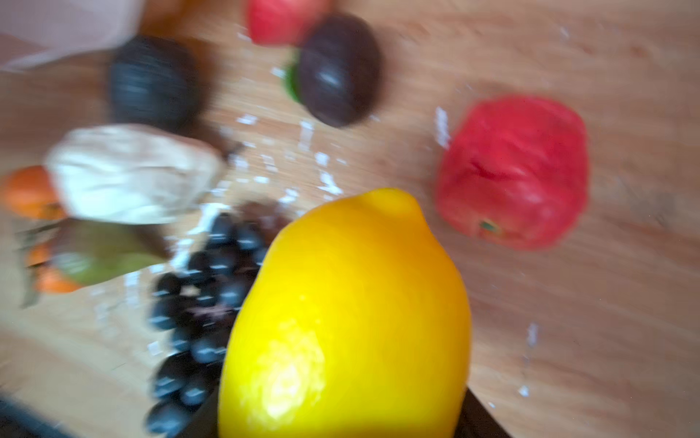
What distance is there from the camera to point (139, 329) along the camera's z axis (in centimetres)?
20.3

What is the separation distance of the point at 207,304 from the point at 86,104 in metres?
0.237

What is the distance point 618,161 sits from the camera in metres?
0.163

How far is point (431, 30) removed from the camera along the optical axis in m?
0.192

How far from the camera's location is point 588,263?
160mm

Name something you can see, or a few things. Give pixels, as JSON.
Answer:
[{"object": "large lemon", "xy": [349, 322]}]

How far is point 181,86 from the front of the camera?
177mm

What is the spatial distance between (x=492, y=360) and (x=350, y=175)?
6.02 inches

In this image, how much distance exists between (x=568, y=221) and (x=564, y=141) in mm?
35

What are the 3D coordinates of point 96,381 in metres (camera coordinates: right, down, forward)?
(-0.205, 0.130, 0.203)

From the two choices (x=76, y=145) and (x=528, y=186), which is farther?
(x=76, y=145)

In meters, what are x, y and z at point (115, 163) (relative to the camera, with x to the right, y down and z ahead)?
(-0.138, -0.028, 0.149)

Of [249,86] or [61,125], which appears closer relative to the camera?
[249,86]

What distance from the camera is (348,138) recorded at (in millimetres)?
193

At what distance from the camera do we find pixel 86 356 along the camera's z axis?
207 mm

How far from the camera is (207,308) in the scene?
6.26 inches

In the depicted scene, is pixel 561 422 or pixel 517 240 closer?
pixel 517 240

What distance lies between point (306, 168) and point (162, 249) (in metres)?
0.138
